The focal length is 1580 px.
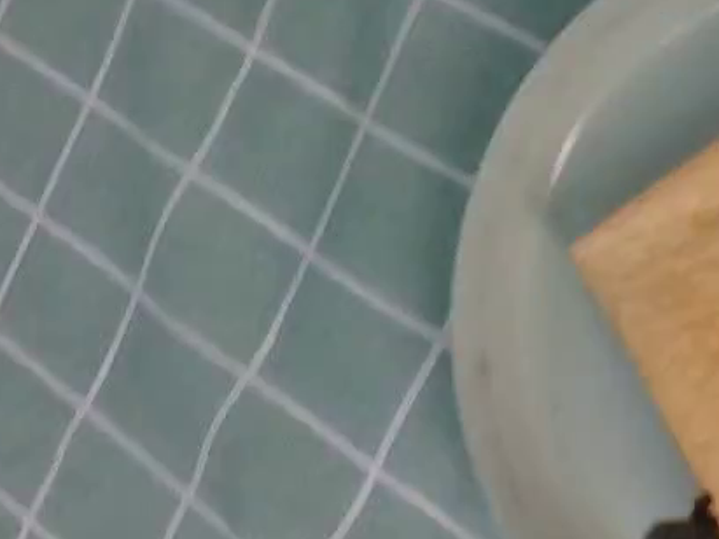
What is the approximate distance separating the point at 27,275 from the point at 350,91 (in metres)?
0.133

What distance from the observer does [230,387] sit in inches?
17.86

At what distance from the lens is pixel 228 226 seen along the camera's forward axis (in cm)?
45.8

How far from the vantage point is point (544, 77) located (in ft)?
1.233

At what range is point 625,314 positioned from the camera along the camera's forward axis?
34.2cm

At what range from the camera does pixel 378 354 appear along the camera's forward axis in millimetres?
424

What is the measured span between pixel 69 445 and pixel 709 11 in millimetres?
239

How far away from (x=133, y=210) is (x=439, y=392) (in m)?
0.121

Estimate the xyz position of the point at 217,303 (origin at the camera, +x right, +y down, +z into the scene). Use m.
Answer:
(-0.040, 0.010, 0.458)

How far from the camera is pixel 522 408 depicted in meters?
0.384

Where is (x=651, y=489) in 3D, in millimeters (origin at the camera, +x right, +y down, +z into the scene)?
(69, 52, 370)

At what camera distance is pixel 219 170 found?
0.461 meters

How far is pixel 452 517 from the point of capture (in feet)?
1.336

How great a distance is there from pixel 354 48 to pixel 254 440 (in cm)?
11.2

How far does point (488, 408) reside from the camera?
383 mm

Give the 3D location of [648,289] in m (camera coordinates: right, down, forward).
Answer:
(0.062, 0.004, 0.340)
